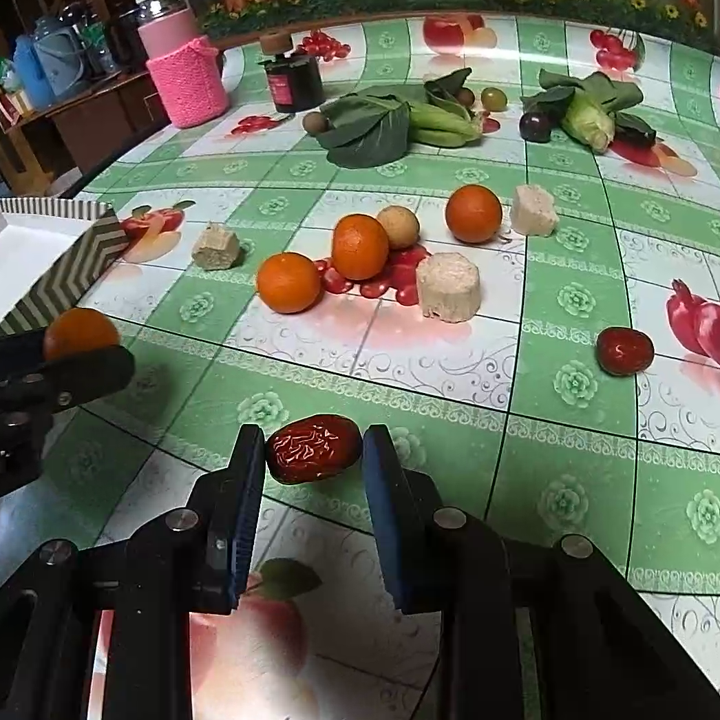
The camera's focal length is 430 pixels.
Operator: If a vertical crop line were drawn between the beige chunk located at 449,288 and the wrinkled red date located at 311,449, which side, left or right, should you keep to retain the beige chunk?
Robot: right
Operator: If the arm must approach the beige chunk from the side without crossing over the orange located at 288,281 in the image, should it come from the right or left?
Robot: right
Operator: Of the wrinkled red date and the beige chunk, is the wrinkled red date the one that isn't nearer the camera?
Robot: no
